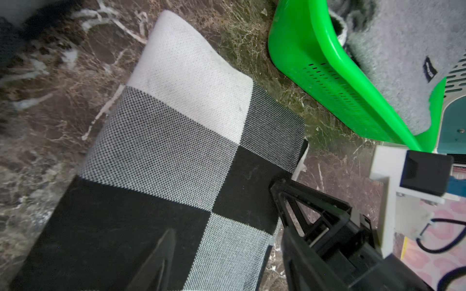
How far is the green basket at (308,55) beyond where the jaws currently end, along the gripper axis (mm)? 136 mm
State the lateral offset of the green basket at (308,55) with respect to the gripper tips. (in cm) right by 8.7 cm
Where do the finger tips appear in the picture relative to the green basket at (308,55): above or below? below
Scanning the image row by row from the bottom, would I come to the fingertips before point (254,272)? no
